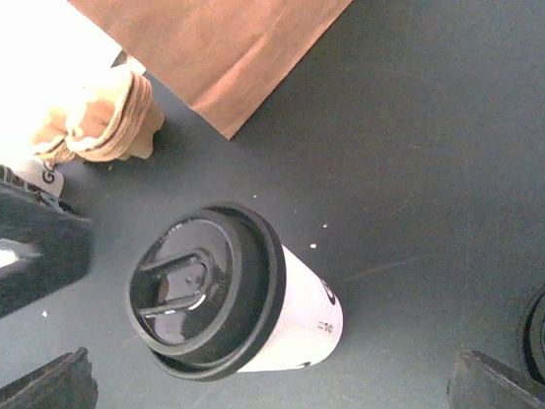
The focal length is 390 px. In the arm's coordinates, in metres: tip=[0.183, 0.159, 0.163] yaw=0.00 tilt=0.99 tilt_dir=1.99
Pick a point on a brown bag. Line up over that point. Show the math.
Brown bag: pixel (221, 53)
Where the gripper would land: (419, 393)
Error right in the picture ~ -0.101 m
Error up in the picture ~ 0.264 m
Picture right, in the arm's axes = (cos(yaw), sin(yaw)) = (cos(0.00), sin(0.00)) = (1.000, 0.000)
Picture up, in the arm's axes = (-sin(yaw), cos(yaw)) = (0.000, 1.000)
Move = error right * picture right + error up * picture up = -0.101 * (1.000, 0.000) + 0.264 * (0.000, 1.000) = (-0.101, 0.264) m
New position = tip + move = (0.183, 0.159) + (-0.101, 0.264) = (0.082, 0.423) m
Distance to move = sqrt((-0.101)**2 + 0.264**2) = 0.283 m
Lined up already (within 0.02 m)? 0.283 >= 0.02, so no
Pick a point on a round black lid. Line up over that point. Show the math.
Round black lid: pixel (199, 281)
Where the gripper would land: (419, 393)
Error right in the picture ~ -0.065 m
Error up in the picture ~ 0.046 m
Picture right, in the arm's axes = (cos(yaw), sin(yaw)) = (cos(0.00), sin(0.00)) = (1.000, 0.000)
Picture up, in the arm's axes = (-sin(yaw), cos(yaw)) = (0.000, 1.000)
Move = error right * picture right + error up * picture up = -0.065 * (1.000, 0.000) + 0.046 * (0.000, 1.000) = (-0.065, 0.046) m
New position = tip + move = (0.183, 0.159) + (-0.065, 0.046) = (0.118, 0.205) m
Distance to move = sqrt((-0.065)**2 + 0.046**2) = 0.080 m
Lined up already (within 0.02 m)? 0.080 >= 0.02, so no
